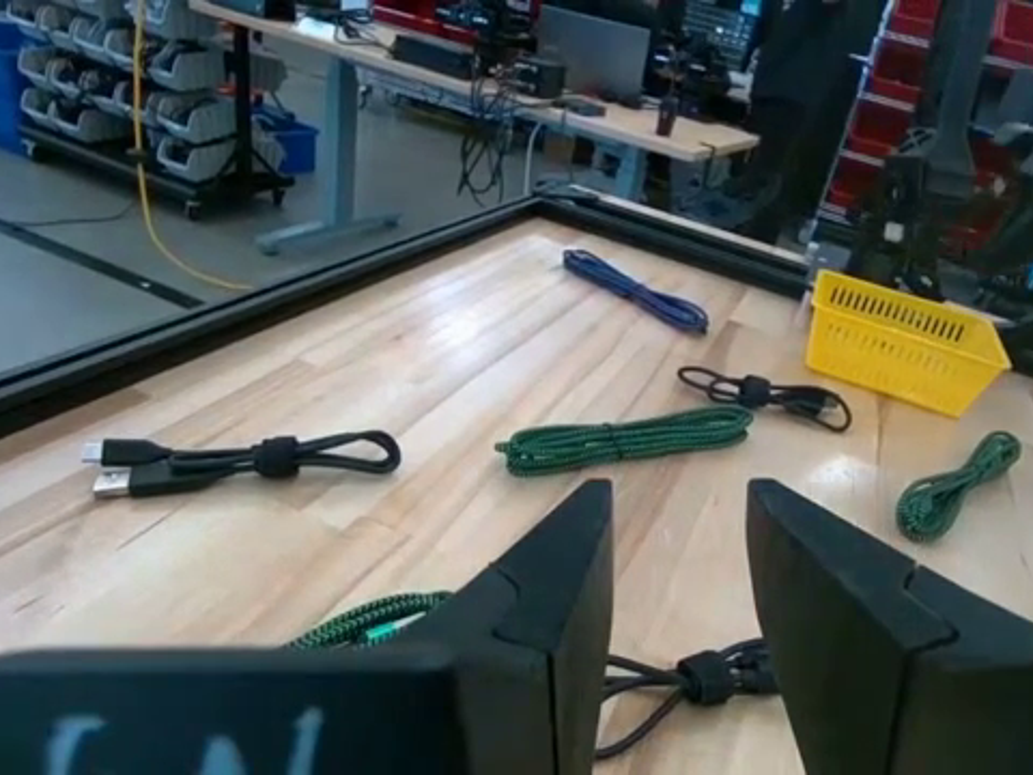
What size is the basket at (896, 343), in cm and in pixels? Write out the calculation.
Actual size: about 14.2 cm
Edge pixels: (814, 315), (998, 376)
Size in the image = sqrt((998 - 814)^2 + (376 - 315)^2) = 194 px
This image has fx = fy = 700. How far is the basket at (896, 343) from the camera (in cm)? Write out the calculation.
Distance = focal length * actual size / size in the image = 700 * 14.2 / 194 = 51.2 cm
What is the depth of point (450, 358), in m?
0.46
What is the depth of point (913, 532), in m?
0.39
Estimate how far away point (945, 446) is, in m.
0.50
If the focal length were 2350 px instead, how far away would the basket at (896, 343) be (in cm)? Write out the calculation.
Distance = focal length * actual size / size in the image = 2350 * 14.2 / 194 = 172.0 cm
